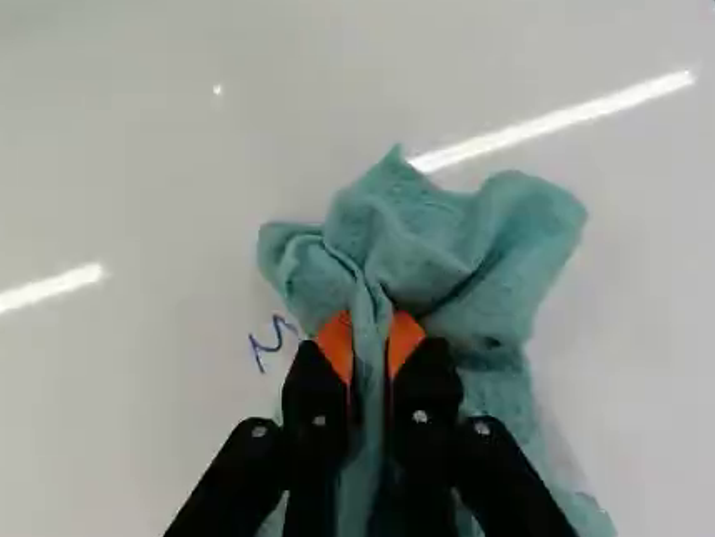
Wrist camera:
> What's the camera depth reading for the point at 594,264, in millimetres? Tell me briefly.
About 218 mm from the camera.
> the depth at the point at 682,296, in millimetres? Answer in a sentence.
It's 213 mm away.
> closest to cam between the point at 564,85 and the point at 135,384? Answer in a sentence.
The point at 135,384 is in front.
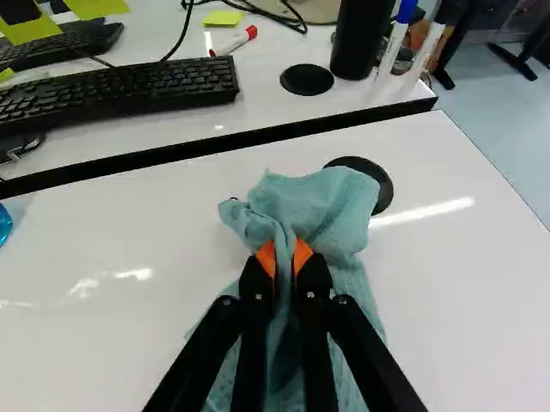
> What's the camera depth reading for the point at 100,193, in millimetres? Tell me briefly.
About 248 mm from the camera.
> the depth at the point at 472,358, in millimetres? Answer in a sentence.
It's 168 mm away.
> closest to cam between the point at 490,267 and the point at 199,84? Answer in a sentence.
The point at 490,267 is in front.
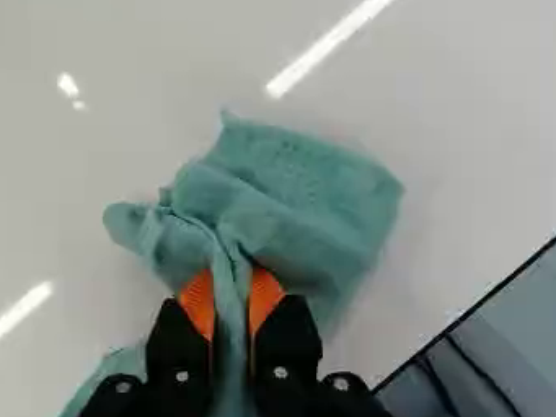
> What's the camera depth reading for the point at 491,186, in millimetres? Tell me briefly.
About 216 mm from the camera.
> the depth at the point at 429,404, in millimetres? Answer in a sentence.
It's 899 mm away.
> closest to cam between the point at 8,175 and the point at 437,295? Answer in a sentence.
The point at 437,295 is in front.
